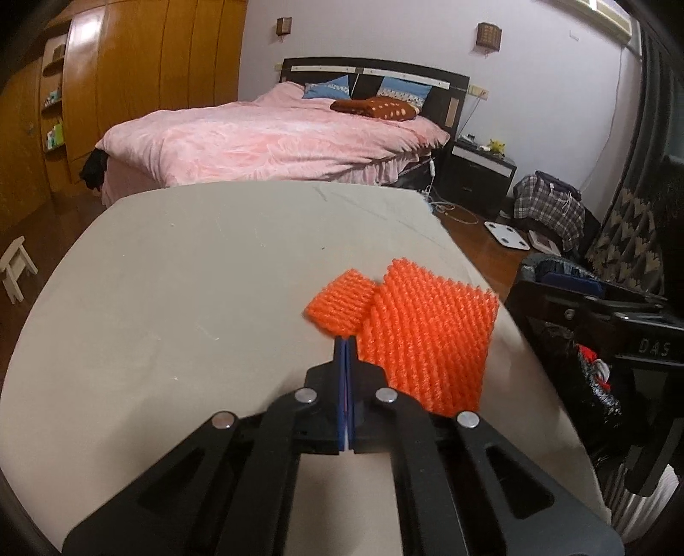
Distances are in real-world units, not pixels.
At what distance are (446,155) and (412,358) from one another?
1891mm

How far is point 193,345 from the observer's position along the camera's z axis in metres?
0.169

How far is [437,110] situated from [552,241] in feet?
4.550

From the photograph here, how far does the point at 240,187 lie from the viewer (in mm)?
376

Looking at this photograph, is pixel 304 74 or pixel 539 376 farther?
pixel 304 74

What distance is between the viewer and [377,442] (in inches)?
2.62

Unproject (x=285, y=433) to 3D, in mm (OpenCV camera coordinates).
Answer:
(-16, 42, 63)

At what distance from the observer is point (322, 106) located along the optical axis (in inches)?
61.56

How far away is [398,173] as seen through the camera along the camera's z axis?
3.946 ft

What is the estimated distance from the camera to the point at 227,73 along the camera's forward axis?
2.344 m

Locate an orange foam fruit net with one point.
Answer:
[423, 338]

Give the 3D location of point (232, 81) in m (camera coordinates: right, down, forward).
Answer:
(-1.464, -2.623, 2.487)

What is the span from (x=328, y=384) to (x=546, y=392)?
209mm

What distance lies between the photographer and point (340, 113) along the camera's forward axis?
1.289 metres

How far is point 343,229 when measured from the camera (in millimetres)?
314

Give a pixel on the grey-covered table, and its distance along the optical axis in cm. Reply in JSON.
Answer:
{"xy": [193, 278], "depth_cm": 22.0}

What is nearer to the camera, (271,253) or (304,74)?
(271,253)

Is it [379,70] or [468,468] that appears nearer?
[468,468]

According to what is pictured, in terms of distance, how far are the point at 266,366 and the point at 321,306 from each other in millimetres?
63
